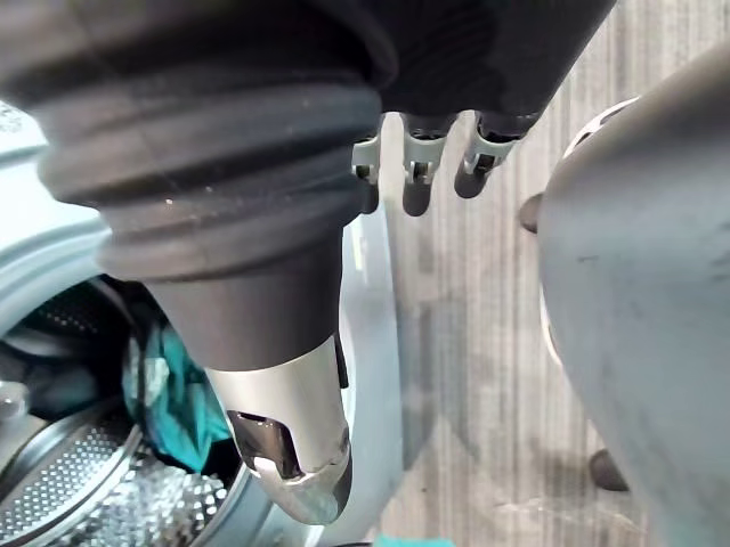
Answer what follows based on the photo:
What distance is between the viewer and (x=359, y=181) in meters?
0.063

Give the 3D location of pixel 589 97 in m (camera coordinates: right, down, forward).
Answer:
(0.336, -0.272, 0.493)

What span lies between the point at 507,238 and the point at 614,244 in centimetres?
48.9

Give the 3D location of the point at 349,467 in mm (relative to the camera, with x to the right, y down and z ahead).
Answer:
(-2, 48, 91)

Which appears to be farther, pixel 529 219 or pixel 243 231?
pixel 529 219

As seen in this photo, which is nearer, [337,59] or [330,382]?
[337,59]

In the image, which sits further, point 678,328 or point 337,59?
point 678,328

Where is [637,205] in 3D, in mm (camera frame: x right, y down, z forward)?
(74, -21, 90)

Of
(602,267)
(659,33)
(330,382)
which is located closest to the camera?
(330,382)

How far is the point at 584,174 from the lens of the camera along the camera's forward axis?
0.350ft

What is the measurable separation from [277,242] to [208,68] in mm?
24

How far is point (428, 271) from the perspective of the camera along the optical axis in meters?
0.610

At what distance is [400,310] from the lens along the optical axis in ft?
2.097

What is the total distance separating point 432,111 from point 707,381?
91mm

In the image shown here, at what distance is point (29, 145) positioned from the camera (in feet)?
0.643

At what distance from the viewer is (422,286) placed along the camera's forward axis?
0.617 meters

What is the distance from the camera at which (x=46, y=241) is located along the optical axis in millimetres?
203

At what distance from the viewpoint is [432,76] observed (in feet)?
0.227

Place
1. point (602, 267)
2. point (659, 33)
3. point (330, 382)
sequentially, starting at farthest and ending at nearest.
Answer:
point (659, 33) → point (602, 267) → point (330, 382)

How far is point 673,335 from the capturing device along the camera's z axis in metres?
0.085

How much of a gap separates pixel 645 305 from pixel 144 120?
116mm

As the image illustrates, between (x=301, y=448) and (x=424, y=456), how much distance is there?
0.644 meters

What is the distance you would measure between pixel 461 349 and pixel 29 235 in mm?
560
